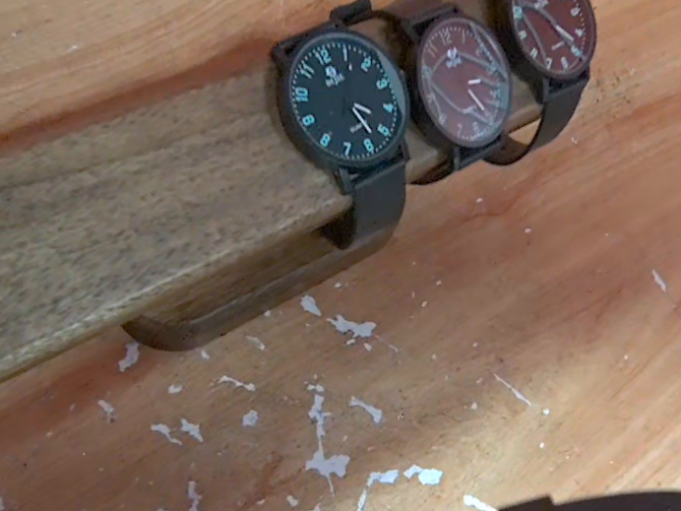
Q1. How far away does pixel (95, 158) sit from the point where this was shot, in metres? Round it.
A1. Pixel (95, 158) sits about 0.19 metres away.

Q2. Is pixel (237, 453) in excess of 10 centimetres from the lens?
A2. Yes

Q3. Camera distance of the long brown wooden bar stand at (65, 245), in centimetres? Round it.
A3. It's roughly 19 centimetres from the lens.

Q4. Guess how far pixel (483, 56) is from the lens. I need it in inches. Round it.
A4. I'd say 9 inches.

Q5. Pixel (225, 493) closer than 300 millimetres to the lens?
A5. Yes

